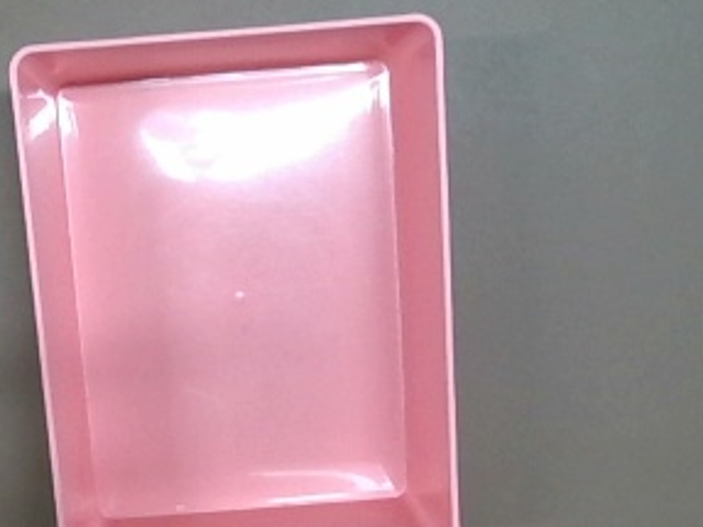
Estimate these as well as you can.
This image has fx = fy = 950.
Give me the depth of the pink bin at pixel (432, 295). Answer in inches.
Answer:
23.4 in
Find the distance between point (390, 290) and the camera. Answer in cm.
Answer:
65.4 cm
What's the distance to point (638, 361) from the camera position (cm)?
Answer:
68.5 cm
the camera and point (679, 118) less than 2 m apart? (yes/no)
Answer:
yes
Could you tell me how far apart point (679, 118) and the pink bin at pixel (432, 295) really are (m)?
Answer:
0.215 m
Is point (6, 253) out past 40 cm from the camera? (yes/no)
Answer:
yes
